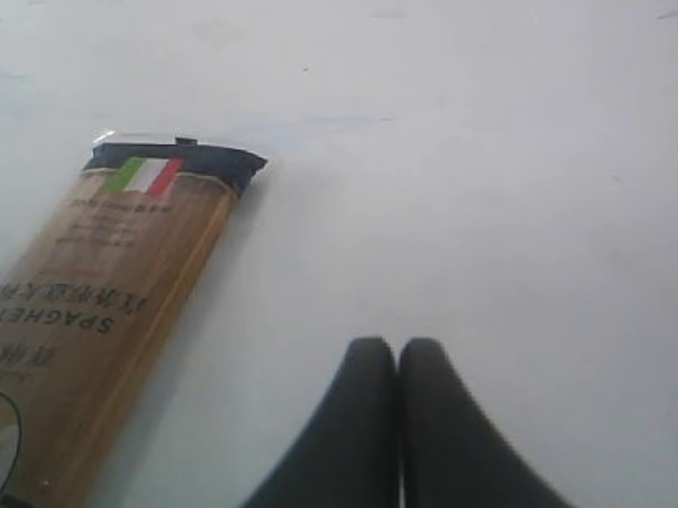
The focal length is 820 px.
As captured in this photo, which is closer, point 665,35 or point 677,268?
point 677,268

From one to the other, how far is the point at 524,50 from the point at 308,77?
153 millimetres

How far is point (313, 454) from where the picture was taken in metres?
0.09

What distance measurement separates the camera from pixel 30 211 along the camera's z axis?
1.525ft

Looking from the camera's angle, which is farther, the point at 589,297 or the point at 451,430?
the point at 589,297

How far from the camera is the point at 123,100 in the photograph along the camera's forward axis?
21.78 inches

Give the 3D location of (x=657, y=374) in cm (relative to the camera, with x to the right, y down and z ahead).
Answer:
(13.1, 5.0, 33.9)

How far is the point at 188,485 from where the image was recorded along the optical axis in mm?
322

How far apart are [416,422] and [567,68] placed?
490mm

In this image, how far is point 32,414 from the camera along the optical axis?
31.7 cm

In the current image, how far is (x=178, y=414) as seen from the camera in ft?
1.14

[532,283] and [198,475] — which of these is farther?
[532,283]

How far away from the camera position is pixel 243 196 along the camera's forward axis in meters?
0.46

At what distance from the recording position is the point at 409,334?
36.8 centimetres

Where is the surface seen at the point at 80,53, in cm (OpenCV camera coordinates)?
(-19.2, -14.9, 61.2)

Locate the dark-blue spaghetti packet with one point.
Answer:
(50,336)

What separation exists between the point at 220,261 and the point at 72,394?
11.2 cm

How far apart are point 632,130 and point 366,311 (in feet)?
0.69
